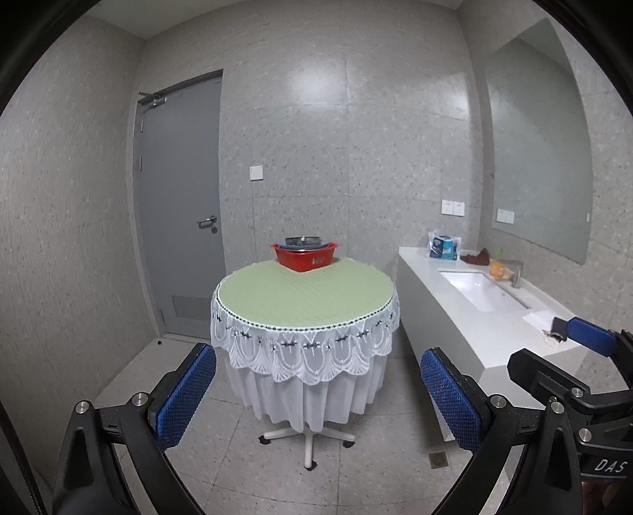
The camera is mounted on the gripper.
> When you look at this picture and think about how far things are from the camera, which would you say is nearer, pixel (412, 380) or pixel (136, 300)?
pixel (412, 380)
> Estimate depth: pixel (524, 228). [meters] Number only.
0.94
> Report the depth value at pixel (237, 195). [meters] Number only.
1.52
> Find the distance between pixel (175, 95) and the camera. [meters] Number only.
1.35
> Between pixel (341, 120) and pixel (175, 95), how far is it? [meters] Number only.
1.35
